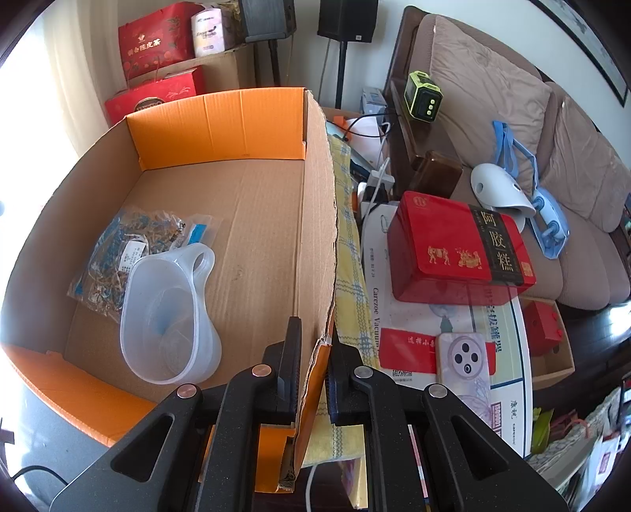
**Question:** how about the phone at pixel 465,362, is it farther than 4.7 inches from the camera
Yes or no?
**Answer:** yes

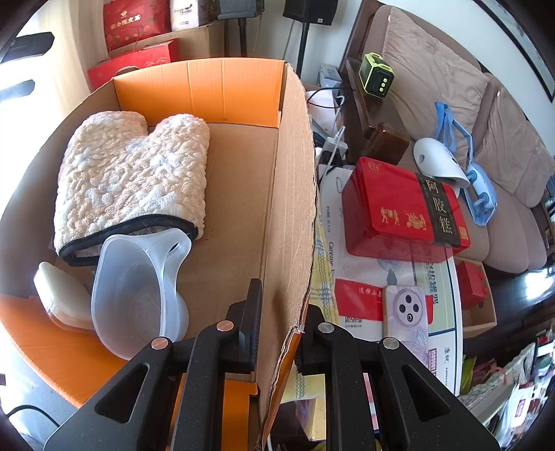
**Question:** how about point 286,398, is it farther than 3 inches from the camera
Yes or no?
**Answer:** yes

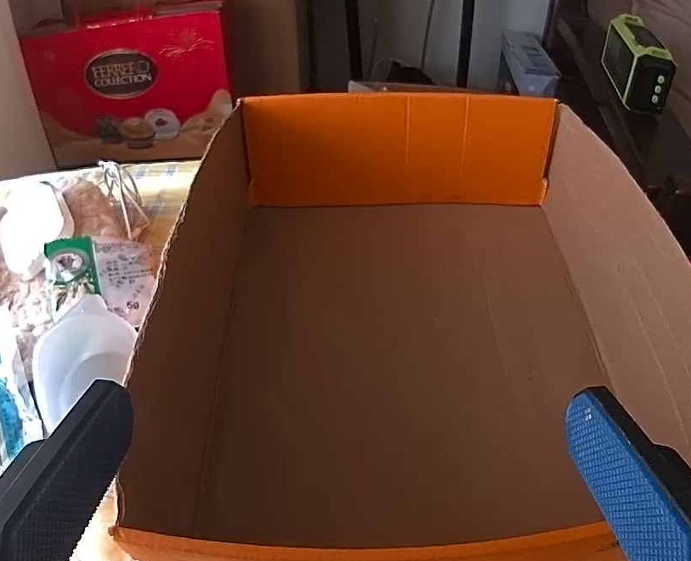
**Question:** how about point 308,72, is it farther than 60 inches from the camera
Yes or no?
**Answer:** no

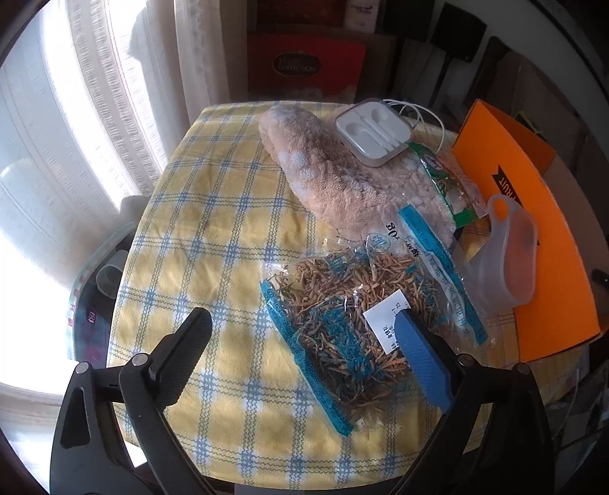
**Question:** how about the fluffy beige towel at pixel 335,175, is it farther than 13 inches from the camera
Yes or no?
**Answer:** no

